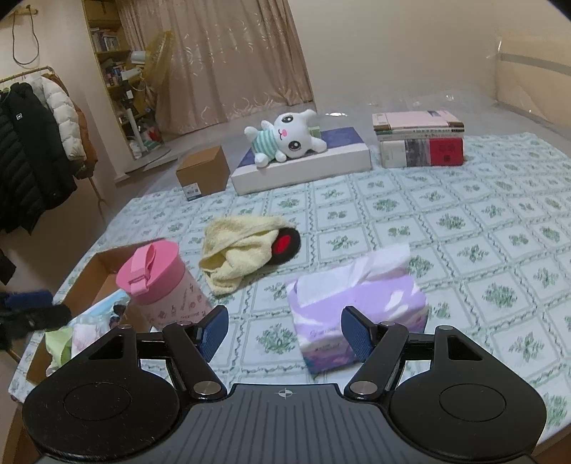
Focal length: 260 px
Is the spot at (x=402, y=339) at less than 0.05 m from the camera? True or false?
False.
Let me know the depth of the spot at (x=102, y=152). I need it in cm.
About 150.2 cm.
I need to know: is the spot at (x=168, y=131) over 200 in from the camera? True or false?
False.
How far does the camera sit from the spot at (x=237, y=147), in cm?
About 111.5 cm.
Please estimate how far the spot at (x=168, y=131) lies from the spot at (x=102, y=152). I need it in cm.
About 81.1 cm.
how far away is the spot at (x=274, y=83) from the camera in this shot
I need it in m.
About 1.904 m.
